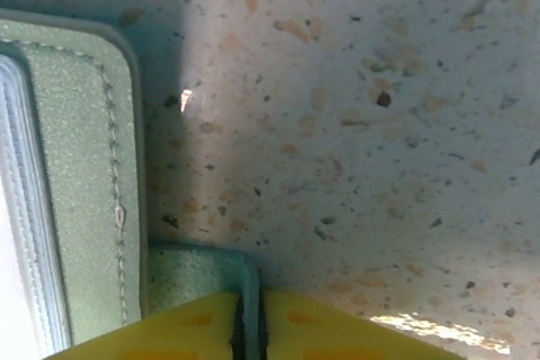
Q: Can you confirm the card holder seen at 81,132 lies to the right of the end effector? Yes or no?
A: No.
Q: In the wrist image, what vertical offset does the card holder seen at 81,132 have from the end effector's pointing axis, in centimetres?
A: up: 3.8
